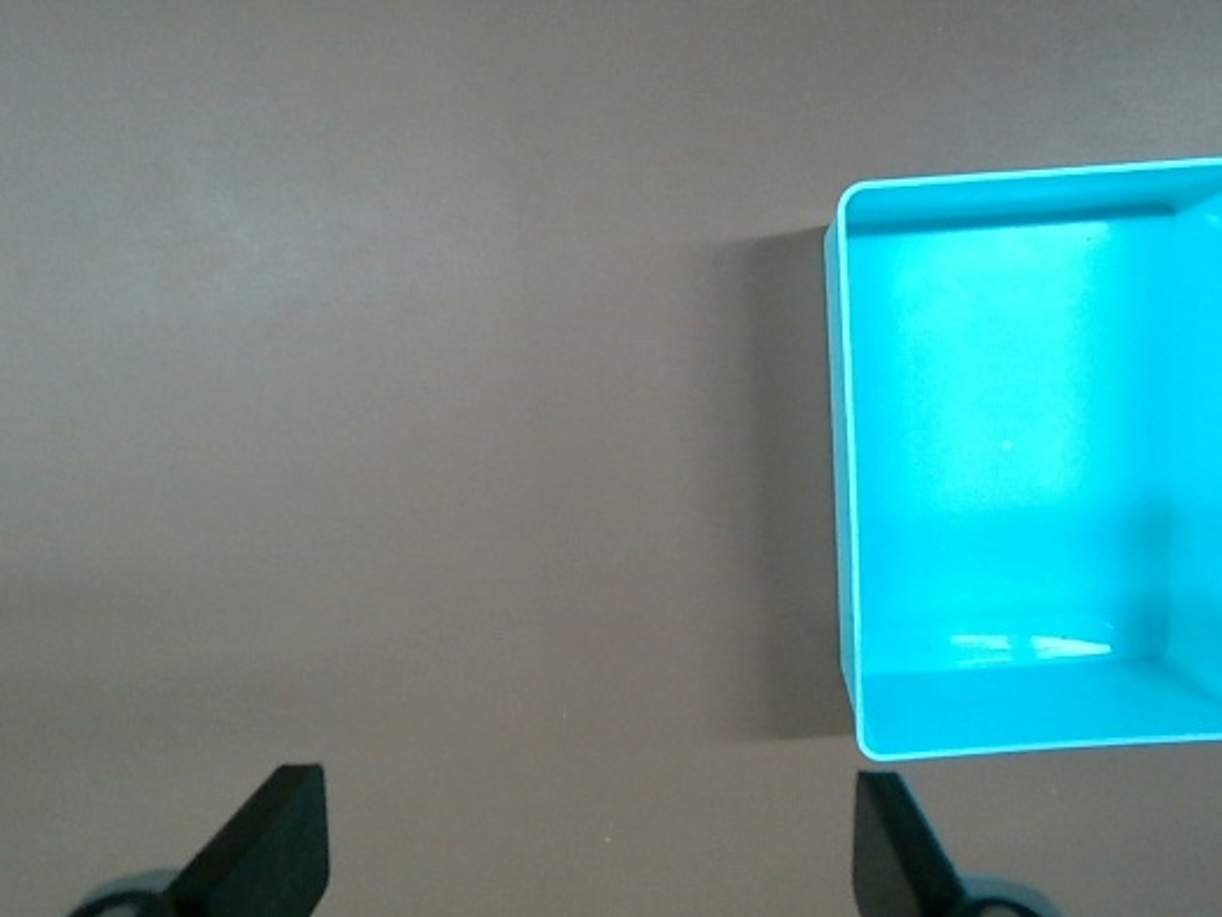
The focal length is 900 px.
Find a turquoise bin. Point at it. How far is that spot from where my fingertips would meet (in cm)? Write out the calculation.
Where the fingertips would meet: at (600, 790), depth ≈ 16.4 cm
Turquoise bin: at (1002, 459), depth ≈ 58.8 cm
Ahead = object depth - fingertip depth = 58.8 - 16.4 = 42.4 cm
Right of the fingertips ≈ 23.5 cm
Down from the fingertips ≈ -6.1 cm
Distance = √(ahead² + right² + down²) = √(42.4² + 23.5² + (-6.1)²) = 48.9 cm
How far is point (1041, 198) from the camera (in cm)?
53.0
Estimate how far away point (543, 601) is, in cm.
60.5
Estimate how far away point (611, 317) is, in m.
0.577
